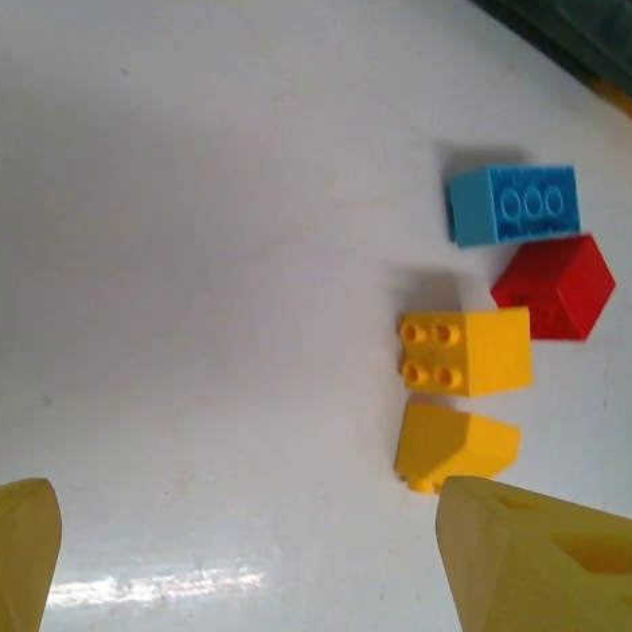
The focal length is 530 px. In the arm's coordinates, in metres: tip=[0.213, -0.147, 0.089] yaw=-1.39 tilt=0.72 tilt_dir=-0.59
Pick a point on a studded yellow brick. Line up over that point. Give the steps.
Studded yellow brick: pixel (464, 352)
Where the gripper would land: (115, 437)
Offset right in the image ≈ 0.119 m
Offset up in the image ≈ 0.022 m
Image right, in the arm's axes = (cos(yaw), sin(yaw)) = (cos(-1.39), sin(-1.39)) = (0.180, -0.984)
Image up, in the arm's axes = (-sin(yaw), cos(yaw)) = (0.984, 0.180)
Move = offset right × image right + offset up × image up = 0.119 × (0.180, -0.984) + 0.022 × (0.984, 0.180) = (0.043, -0.113) m
Goal = tip + move = (0.213, -0.147) + (0.043, -0.113) = (0.256, -0.260) m
Distance to move = √(0.043² + (-0.113)²) = 0.121 m
Lined up already (within 0.02 m)? 0.121 ≥ 0.02, so no
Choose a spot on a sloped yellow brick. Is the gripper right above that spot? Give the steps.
Sloped yellow brick: pixel (456, 441)
Where the gripper would land: (115, 437)
Offset right in the image ≈ 0.118 m
Offset up in the image ≈ -0.010 m
Image right, in the arm's axes = (cos(yaw), sin(yaw)) = (cos(-1.39), sin(-1.39)) = (0.180, -0.984)
Image up, in the arm's axes = (-sin(yaw), cos(yaw)) = (0.984, 0.180)
Move = offset right × image right + offset up × image up = 0.118 × (0.180, -0.984) + (-0.010) × (0.984, 0.180) = (0.011, -0.118) m
Goal = tip + move = (0.213, -0.147) + (0.011, -0.118) = (0.224, -0.265) m
Distance to move = √(0.011² + (-0.118)²) = 0.119 m
Lined up (within 0.02 m)? 0.119 ≥ 0.02, so no
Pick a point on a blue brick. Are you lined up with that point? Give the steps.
Blue brick: pixel (514, 205)
Where the gripper would land: (115, 437)
Offset right in the image ≈ 0.166 m
Offset up in the image ≈ 0.084 m
Image right, in the arm's axes = (cos(yaw), sin(yaw)) = (cos(-1.39), sin(-1.39)) = (0.180, -0.984)
Image up, in the arm's axes = (-sin(yaw), cos(yaw)) = (0.984, 0.180)
Move = offset right × image right + offset up × image up = 0.166 × (0.180, -0.984) + 0.084 × (0.984, 0.180) = (0.113, -0.148) m
Goal = tip + move = (0.213, -0.147) + (0.113, -0.148) = (0.326, -0.295) m
Distance to move = √(0.113² + (-0.148)²) = 0.186 m
Lined up (within 0.02 m)? 0.186 ≥ 0.02, so no
